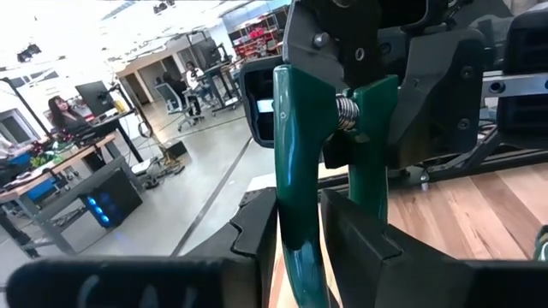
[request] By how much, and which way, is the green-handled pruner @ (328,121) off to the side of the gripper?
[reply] For the green-handled pruner: 0.8 cm right.
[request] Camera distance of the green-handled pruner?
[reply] Approximately 9.8 cm.
